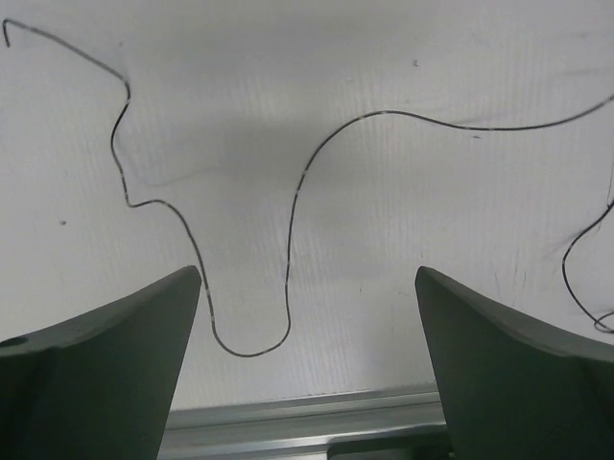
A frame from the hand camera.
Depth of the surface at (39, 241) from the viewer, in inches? 9.8
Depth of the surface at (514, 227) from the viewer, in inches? 9.6
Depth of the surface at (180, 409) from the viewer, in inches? 11.6
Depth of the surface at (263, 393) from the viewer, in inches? 11.3
